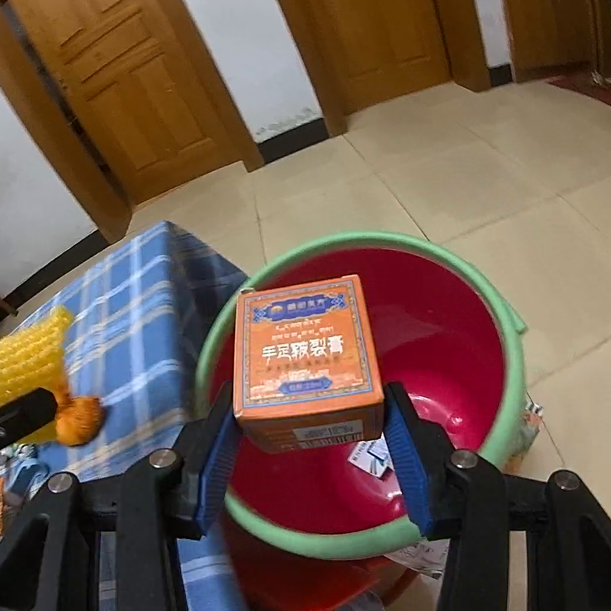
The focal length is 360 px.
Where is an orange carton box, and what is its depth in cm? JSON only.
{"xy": [307, 355], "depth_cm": 10.9}
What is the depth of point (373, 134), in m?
1.58
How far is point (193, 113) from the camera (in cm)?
166.1
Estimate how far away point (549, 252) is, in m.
0.84
